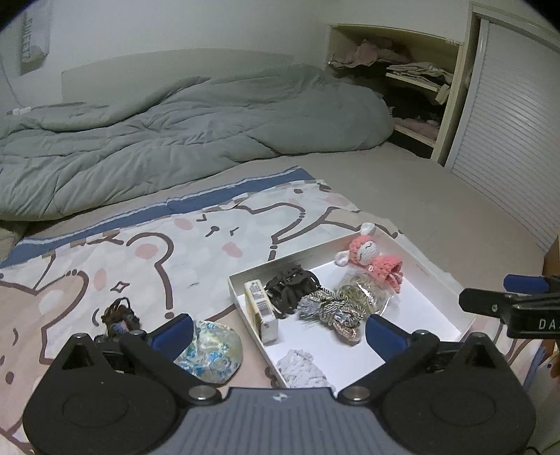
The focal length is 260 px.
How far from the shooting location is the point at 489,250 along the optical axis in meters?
0.577

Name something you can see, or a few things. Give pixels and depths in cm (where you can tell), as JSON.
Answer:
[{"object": "white shallow box", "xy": [428, 300], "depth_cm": 41.8}, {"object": "rumpled grey duvet", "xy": [158, 140], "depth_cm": 66.0}, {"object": "slatted sliding door", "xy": [508, 140]}, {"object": "small yellow box", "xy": [261, 310], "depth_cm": 32.8}, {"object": "pink crochet doll", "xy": [371, 259], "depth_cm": 43.8}, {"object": "shiny blue-patterned pouch", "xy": [210, 350], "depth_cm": 30.3}]

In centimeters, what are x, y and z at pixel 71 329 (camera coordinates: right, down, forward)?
(-32.9, 11.7, 30.7)

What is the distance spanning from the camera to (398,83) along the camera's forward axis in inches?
43.48

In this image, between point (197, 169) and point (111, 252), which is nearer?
point (111, 252)

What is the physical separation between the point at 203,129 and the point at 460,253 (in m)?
0.806

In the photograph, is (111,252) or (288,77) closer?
(111,252)

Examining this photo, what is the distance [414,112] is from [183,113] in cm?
111.4

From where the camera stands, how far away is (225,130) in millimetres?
731

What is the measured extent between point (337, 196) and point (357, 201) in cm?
7.0

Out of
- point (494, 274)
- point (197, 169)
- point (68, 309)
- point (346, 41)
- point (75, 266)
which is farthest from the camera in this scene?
point (346, 41)

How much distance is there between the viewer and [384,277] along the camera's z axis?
40.8cm

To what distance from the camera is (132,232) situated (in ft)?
1.554

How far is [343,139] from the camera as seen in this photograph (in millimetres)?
939

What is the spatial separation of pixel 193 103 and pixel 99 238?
660 mm

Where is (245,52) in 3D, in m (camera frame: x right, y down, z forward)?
(-0.161, -0.976, 0.967)

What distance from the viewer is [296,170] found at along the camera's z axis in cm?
75.8

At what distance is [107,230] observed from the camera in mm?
475
